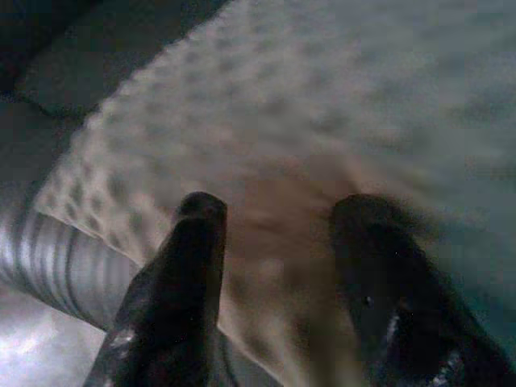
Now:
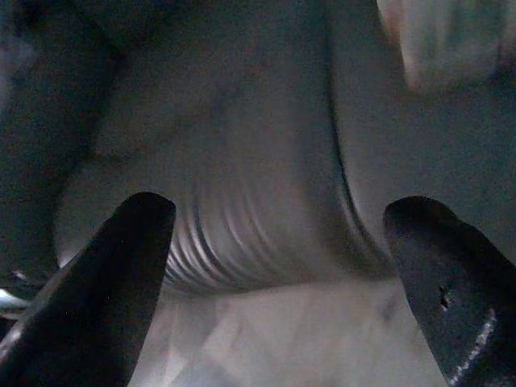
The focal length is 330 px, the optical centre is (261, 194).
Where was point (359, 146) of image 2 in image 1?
hidden
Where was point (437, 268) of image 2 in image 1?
on the gripper
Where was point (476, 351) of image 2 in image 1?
on the gripper
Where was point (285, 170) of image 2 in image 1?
hidden
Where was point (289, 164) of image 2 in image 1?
hidden
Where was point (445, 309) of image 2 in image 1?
on the gripper
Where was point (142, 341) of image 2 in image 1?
on the gripper
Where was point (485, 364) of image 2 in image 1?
on the gripper
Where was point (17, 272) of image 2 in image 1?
out of view
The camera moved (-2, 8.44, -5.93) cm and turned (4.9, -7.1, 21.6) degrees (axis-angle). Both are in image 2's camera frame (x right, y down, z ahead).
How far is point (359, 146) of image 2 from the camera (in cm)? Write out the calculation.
Match in image 1: hidden, so can't triangulate
Depth ~ 28.1 cm
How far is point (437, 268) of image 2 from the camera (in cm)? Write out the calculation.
Match in image 1: it moves with the camera, so can't triangulate
Depth ~ 7.2 cm
